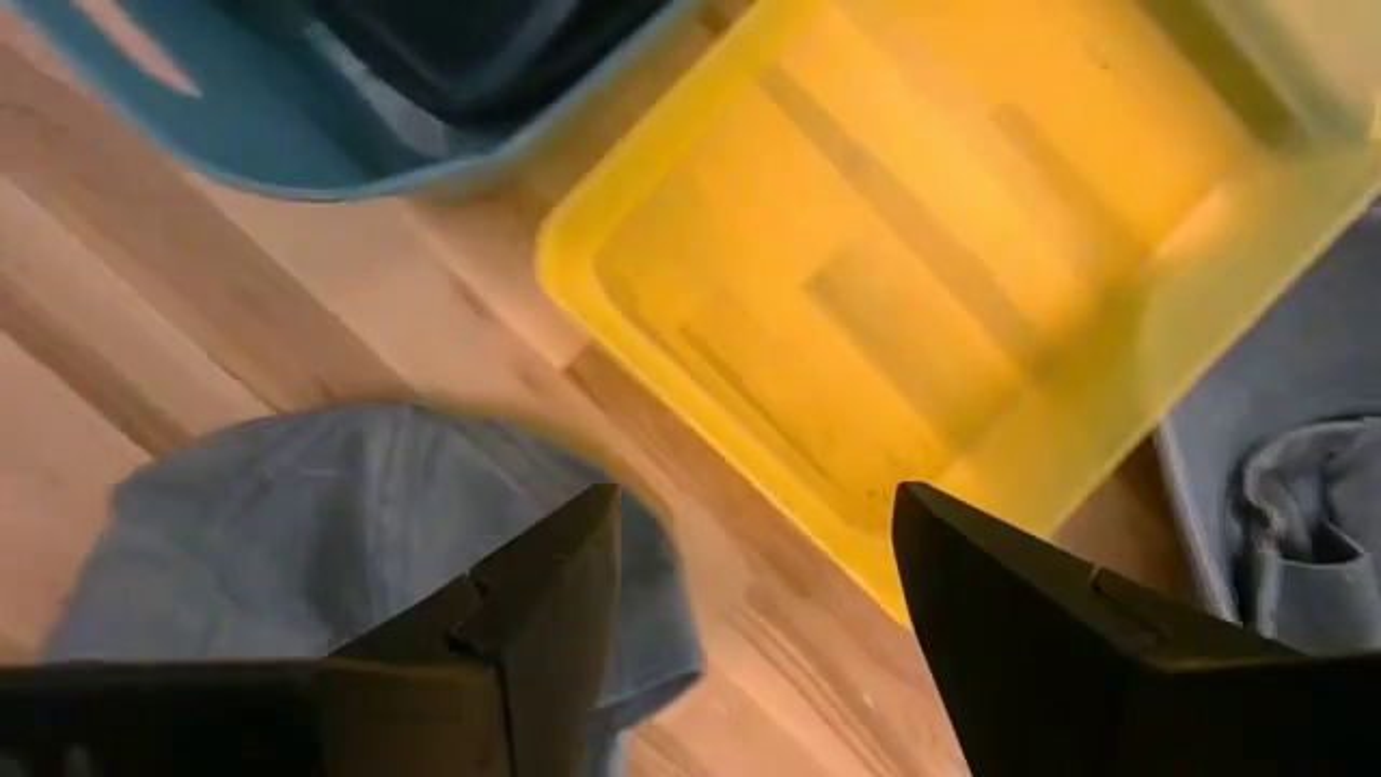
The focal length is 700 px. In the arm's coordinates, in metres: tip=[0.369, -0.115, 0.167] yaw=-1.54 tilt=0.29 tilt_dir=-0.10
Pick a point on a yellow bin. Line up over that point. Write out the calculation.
Yellow bin: at (928, 240)
Spot straight below the gripper: (710, 408)
Error right in the picture ≈ 0.088 m
Error up in the picture ≈ 0.066 m
Picture right, in the arm's axes = (cos(yaw), sin(yaw)) = (cos(-1.54), sin(-1.54)) = (0.031, -1.000)
Picture up, in the arm's axes = (-sin(yaw), cos(yaw)) = (1.000, 0.031)
Move = error right × picture right + error up × picture up = 0.088 × (0.031, -1.000) + 0.066 × (1.000, 0.031) = (0.069, -0.086) m
Goal = tip + move = (0.369, -0.115) + (0.069, -0.086) = (0.438, -0.201) m
Length of the move = √(0.069² + (-0.086)²) = 0.110 m
Lined up before moving (within 0.02 m)? 0.110 ≥ 0.02, so no
